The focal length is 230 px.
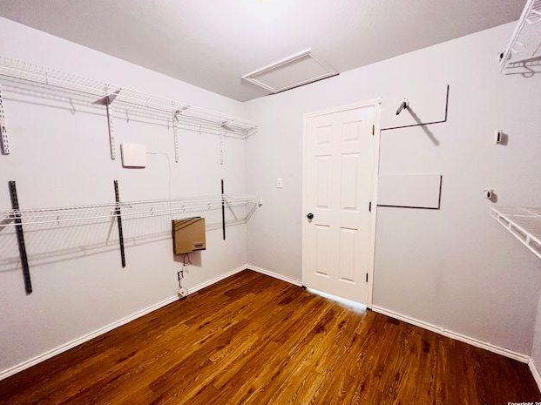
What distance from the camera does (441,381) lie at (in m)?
1.52

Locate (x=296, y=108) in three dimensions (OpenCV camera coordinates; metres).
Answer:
(0.31, -1.12, 2.69)

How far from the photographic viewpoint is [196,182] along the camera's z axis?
2.69 m

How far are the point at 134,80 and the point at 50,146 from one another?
93cm

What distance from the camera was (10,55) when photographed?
154 cm

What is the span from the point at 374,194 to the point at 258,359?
1781mm

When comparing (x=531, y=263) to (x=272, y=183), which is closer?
(x=531, y=263)

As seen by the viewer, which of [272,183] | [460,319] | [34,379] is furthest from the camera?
[272,183]

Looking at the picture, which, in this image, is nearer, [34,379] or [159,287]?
[34,379]

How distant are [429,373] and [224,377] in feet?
4.76

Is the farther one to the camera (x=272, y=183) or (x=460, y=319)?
(x=272, y=183)

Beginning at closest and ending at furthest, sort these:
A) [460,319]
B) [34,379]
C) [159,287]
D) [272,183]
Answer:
[34,379] < [460,319] < [159,287] < [272,183]

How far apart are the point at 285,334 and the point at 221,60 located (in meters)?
2.55

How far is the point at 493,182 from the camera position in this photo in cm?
170

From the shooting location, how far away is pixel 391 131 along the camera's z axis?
2095 millimetres

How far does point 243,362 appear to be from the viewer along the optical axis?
1693 millimetres

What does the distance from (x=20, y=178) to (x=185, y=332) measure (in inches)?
68.4

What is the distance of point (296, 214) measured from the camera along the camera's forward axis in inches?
112

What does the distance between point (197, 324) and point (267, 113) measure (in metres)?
2.56

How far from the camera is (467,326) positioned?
72.9 inches

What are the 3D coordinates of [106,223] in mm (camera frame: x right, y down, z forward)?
(-1466, 188, 2009)

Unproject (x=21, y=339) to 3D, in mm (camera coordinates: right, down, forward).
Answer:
(-1809, 993, 1620)

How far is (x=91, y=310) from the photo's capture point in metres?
1.93
